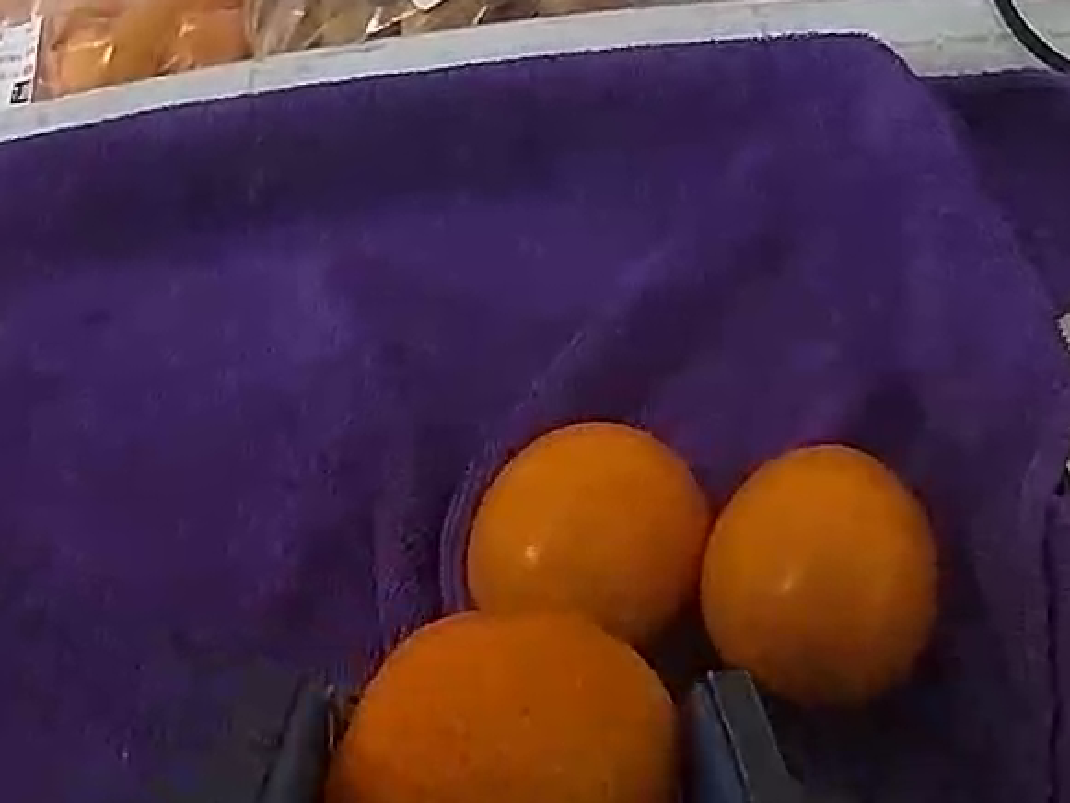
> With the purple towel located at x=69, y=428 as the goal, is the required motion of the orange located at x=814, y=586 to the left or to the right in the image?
Left.
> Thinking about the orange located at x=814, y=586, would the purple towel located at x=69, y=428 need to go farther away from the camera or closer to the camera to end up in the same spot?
Closer.
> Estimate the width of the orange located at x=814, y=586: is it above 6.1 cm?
Nope.
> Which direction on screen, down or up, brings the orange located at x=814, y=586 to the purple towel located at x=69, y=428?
Up.
